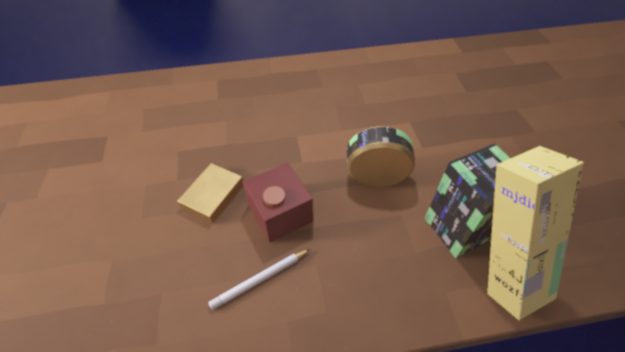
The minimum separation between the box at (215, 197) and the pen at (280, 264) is 0.092 m.
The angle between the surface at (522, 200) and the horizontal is 90 degrees.
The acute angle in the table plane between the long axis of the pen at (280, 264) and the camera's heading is 58 degrees.
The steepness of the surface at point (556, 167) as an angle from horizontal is 23 degrees.
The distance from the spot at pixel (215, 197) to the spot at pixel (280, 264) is 0.123 m.
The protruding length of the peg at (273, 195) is 0.006 m.
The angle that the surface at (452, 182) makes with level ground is 90 degrees.
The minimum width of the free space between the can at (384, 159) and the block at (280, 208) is 0.065 m.
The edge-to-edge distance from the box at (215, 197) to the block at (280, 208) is 0.024 m.
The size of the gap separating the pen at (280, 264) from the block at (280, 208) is 0.030 m.
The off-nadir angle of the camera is 38 degrees.
